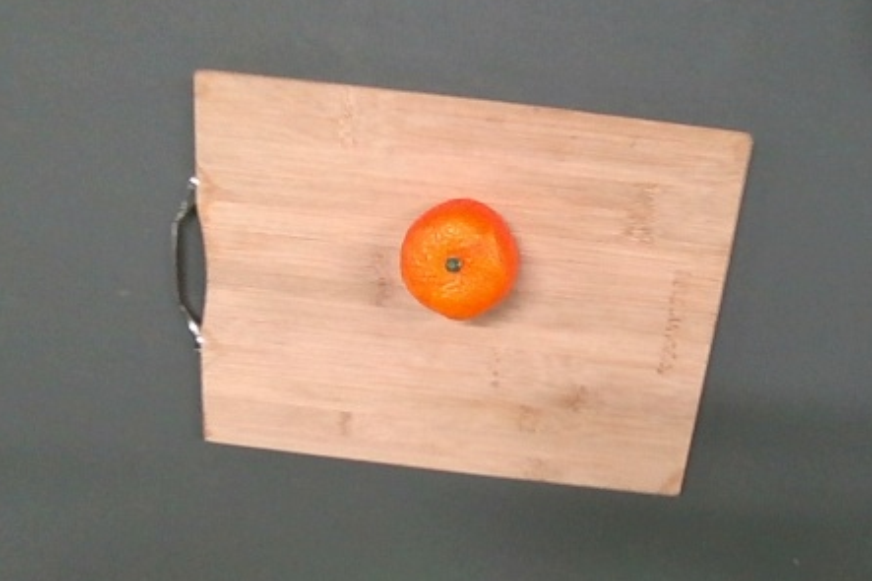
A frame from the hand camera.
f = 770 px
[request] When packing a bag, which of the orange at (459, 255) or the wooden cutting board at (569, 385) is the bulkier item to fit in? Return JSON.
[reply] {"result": "the wooden cutting board"}
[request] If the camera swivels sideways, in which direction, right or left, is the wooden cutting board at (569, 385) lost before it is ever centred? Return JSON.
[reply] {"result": "left"}
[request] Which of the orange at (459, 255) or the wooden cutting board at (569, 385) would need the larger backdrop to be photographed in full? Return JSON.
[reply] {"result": "the wooden cutting board"}
